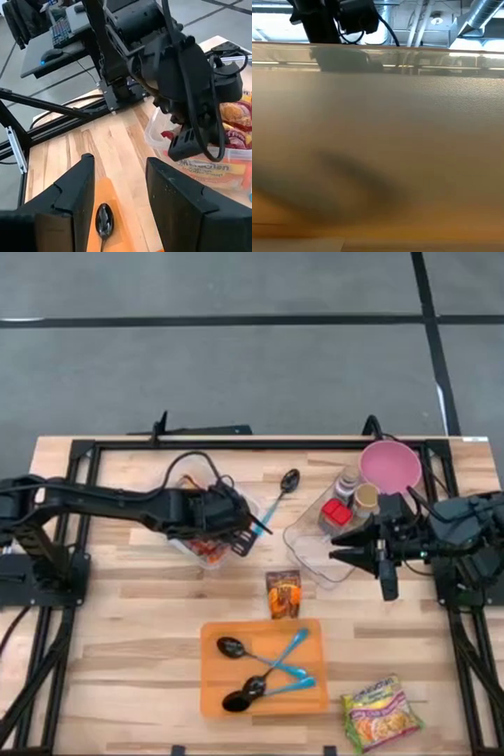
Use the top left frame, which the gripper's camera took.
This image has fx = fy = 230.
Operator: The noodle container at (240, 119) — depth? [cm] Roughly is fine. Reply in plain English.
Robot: The range from the camera to the noodle container at (240, 119) is 46 centimetres.
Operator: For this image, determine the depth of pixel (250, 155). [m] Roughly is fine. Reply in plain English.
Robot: Pixel (250, 155) appears at a camera distance of 0.33 metres.
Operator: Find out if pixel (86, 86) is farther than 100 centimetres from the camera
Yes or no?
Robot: yes
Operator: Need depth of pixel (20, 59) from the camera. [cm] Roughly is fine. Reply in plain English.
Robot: The estimated depth of pixel (20, 59) from the camera is 423 centimetres.
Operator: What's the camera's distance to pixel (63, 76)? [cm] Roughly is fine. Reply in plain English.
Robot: The estimated depth of pixel (63, 76) from the camera is 315 centimetres.
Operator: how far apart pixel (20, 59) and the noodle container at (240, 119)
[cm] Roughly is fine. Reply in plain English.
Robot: The distance from pixel (20, 59) to the noodle container at (240, 119) is 460 centimetres.
